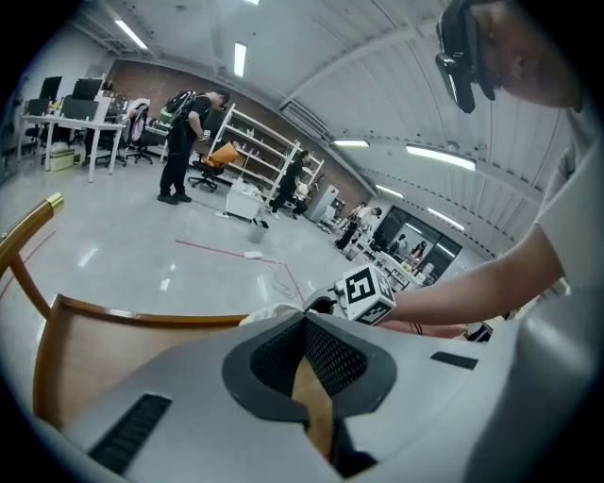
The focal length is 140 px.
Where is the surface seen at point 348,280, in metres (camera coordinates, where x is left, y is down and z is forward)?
(-0.084, 0.064, 0.247)

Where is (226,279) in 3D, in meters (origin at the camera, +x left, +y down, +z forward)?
(0.636, 0.293, 1.111)

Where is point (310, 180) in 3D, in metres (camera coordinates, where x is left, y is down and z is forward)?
(-0.282, -2.071, 4.326)

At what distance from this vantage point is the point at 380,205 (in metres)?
5.743

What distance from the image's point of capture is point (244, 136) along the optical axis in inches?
119.40

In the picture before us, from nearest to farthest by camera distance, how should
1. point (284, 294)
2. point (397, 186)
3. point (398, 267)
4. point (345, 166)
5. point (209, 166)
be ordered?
point (284, 294) → point (398, 267) → point (209, 166) → point (397, 186) → point (345, 166)

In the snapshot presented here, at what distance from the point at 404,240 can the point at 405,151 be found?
378.1 cm

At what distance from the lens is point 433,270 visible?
432.5cm

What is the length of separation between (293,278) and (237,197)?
1437mm

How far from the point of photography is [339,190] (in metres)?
5.523

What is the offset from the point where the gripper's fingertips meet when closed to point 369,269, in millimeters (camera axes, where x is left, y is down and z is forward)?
(-105, -13, 115)

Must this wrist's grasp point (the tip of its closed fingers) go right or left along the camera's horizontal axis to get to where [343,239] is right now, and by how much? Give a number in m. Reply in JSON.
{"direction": "right", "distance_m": 1.141}

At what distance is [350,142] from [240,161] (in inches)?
113.06

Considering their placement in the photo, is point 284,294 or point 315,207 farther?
point 315,207

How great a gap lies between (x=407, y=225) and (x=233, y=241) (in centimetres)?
625.5

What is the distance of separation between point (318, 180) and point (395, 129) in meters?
3.033

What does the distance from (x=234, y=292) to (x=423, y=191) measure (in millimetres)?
5226

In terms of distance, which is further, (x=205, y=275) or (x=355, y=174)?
(x=355, y=174)

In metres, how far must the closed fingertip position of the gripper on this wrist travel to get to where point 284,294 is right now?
1.322

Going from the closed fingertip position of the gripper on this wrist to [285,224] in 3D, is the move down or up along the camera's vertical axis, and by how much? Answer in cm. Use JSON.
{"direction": "up", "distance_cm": 52.0}

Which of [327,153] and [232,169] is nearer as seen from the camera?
[232,169]

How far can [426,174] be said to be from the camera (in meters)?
2.593

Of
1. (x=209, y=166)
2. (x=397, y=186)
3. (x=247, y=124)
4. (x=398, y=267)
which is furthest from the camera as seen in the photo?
(x=397, y=186)

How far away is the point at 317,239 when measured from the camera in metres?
3.732

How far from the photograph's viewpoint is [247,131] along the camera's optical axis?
10.041 feet

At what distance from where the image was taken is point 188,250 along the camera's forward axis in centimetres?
109.3

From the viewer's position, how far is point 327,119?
302.2cm
